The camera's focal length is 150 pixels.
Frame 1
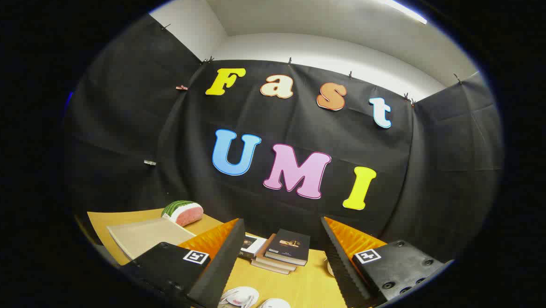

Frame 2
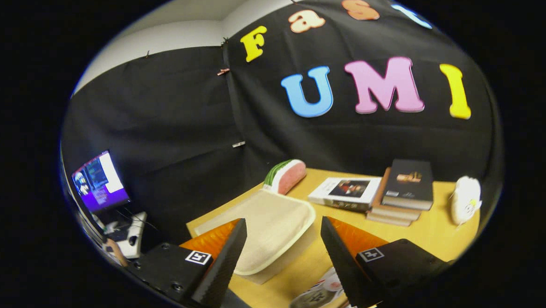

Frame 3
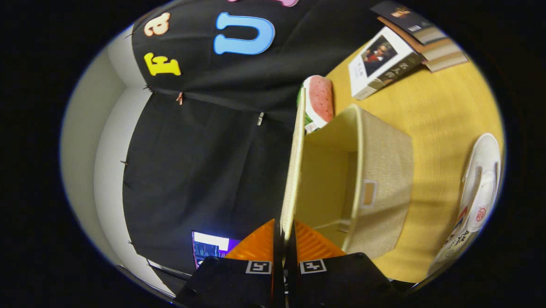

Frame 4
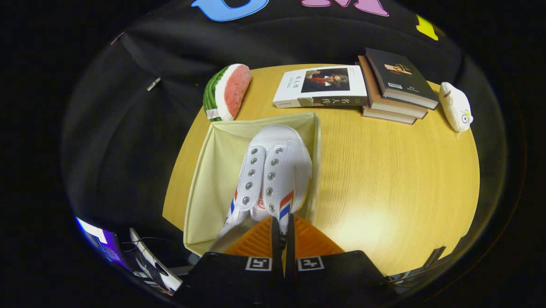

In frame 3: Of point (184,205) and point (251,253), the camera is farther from point (184,205).
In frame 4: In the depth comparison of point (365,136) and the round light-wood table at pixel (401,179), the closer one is the round light-wood table at pixel (401,179).
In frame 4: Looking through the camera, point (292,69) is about 20.7 in away.
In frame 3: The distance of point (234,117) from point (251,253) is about 46.5 in.
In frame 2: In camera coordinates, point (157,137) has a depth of 34.1 in.
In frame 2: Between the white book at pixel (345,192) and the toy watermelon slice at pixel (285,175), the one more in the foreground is the white book.
